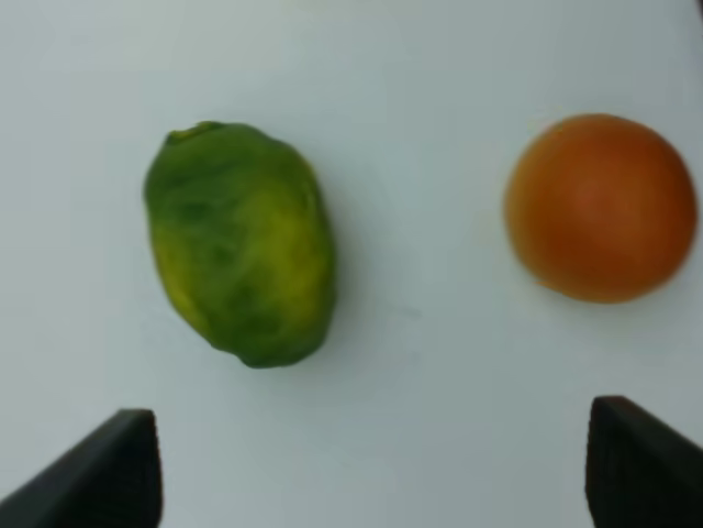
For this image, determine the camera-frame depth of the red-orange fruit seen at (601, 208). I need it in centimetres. 22
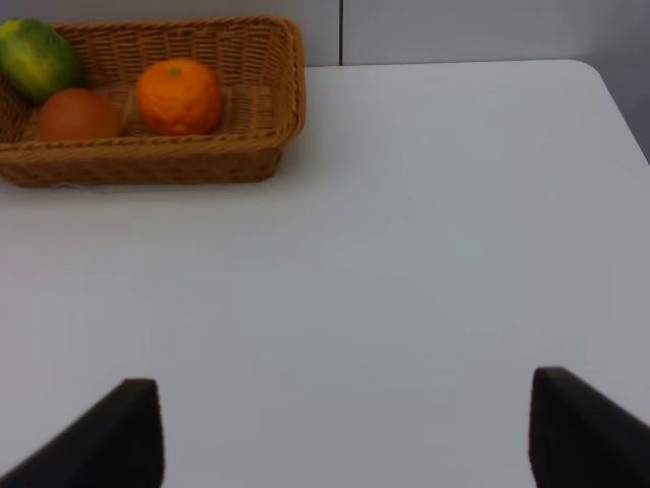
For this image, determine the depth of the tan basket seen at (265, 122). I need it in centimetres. 60
